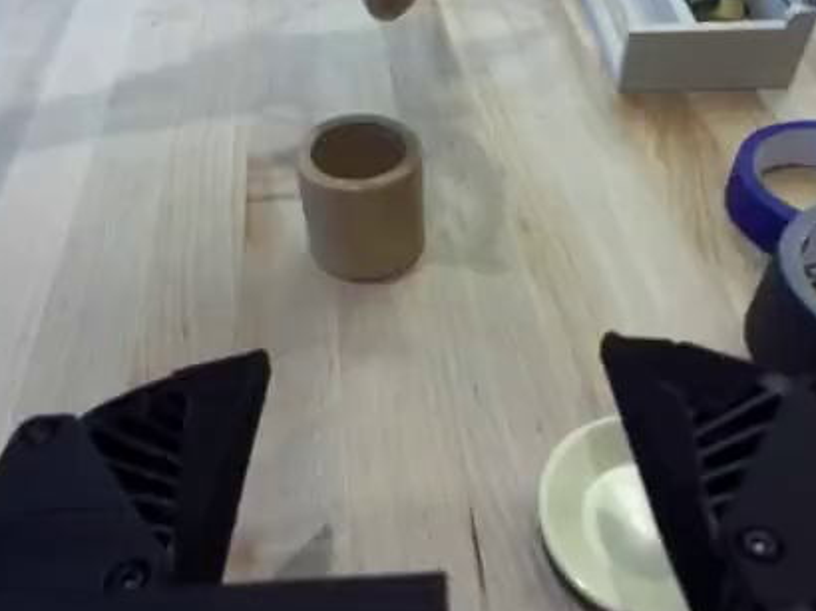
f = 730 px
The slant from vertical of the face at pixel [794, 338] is 2 degrees.
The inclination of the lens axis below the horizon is 49 degrees.
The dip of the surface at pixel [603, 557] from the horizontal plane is 15 degrees.
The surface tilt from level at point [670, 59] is 90 degrees.
